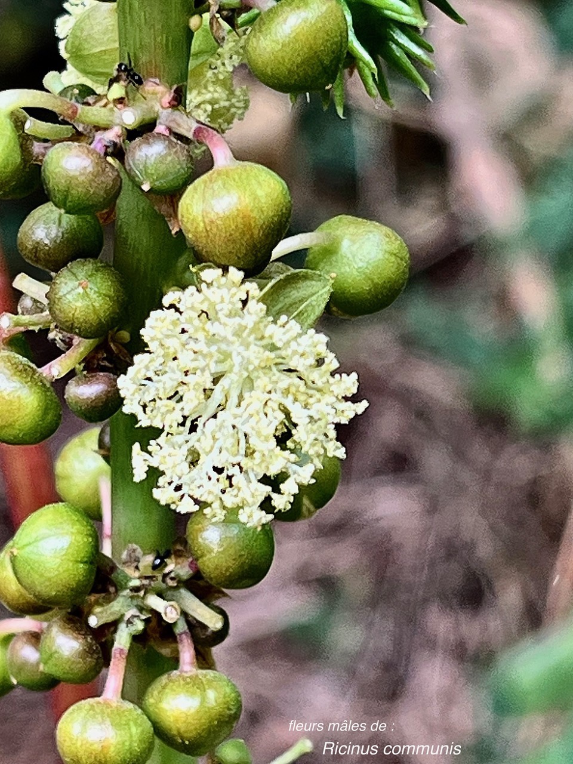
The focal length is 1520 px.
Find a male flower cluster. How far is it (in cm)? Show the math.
Position in the image: (233, 401)
Opposite edges: (201, 273), (267, 520)
Size in the image = √((267 - 201)² + (520 - 273)²) = 256 px
Physical size ≈ 1.9 cm
Distance from the camera = focal length · physical size / size in the image = 1520 · 1.9 / 256 = 11.3 cm
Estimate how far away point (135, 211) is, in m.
0.119
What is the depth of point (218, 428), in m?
0.116
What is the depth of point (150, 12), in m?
0.113
